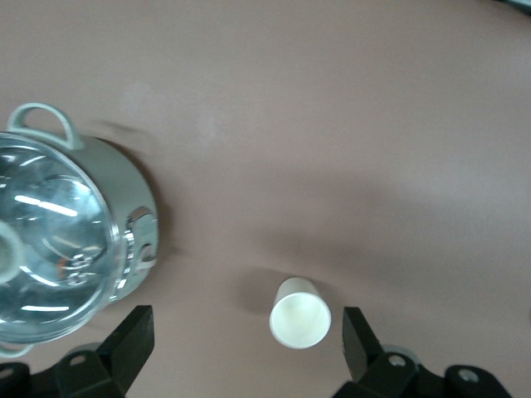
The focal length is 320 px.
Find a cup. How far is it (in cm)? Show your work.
Location: (299, 318)
Opposite edges: (274, 305), (330, 323)
Apparent size = √((330 - 274)² + (323 - 305)²) = 59 px
Real size ≈ 7.7 cm
Depth = focal length · real size / apparent size = 320 · 7.7 / 59 = 41.8 cm
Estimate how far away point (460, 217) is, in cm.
47.6
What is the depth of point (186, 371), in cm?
52.4
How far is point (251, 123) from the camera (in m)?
0.46
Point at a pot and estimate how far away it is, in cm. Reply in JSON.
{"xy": [80, 224], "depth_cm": 44.5}
